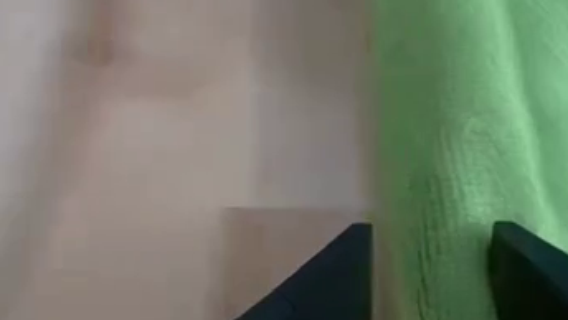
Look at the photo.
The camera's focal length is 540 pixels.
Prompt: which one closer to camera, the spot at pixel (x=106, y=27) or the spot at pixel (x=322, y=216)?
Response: the spot at pixel (x=322, y=216)

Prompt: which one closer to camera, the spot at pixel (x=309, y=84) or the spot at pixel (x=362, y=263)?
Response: the spot at pixel (x=362, y=263)

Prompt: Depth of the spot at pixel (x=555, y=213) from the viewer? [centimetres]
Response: 12.5 cm

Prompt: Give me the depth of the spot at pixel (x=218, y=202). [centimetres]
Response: 13.7 cm

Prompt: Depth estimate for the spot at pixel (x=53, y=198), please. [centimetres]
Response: 13.9 cm

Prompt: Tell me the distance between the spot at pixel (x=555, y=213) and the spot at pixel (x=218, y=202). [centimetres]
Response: 8.4 cm

